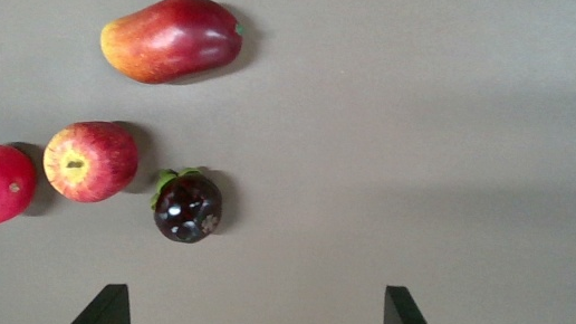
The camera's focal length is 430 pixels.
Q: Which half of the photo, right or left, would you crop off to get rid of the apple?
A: left
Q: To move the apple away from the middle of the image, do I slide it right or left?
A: left
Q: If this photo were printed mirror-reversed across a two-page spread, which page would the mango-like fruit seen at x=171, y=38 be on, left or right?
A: right
